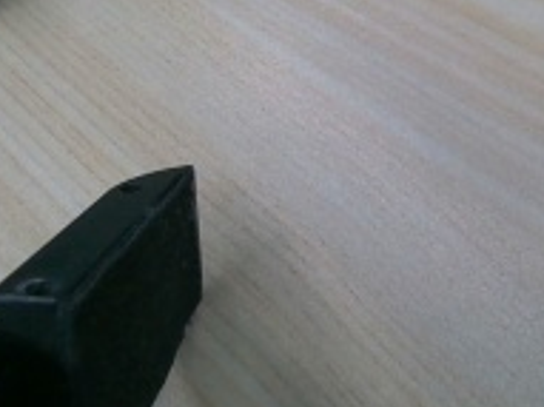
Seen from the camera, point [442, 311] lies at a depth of 10.2 centimeters.
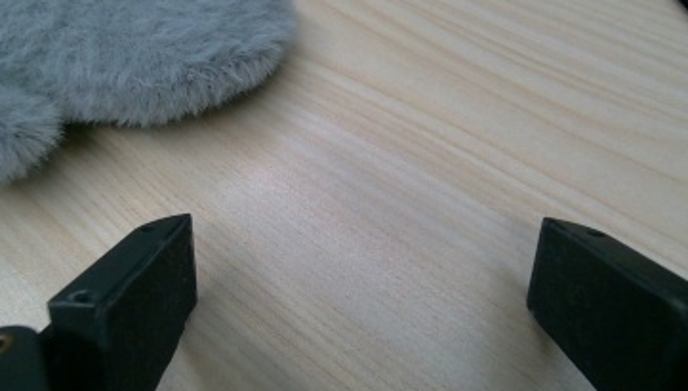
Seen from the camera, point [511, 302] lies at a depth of 10.7 centimeters.
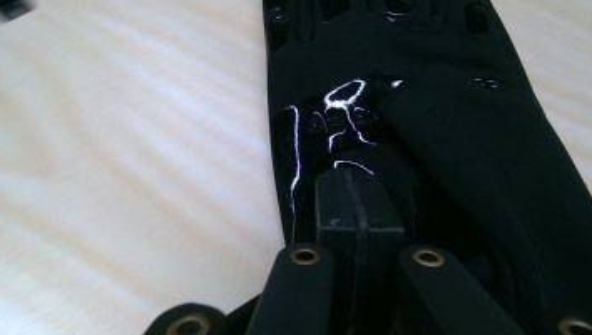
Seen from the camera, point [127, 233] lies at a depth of 11.5 centimeters.
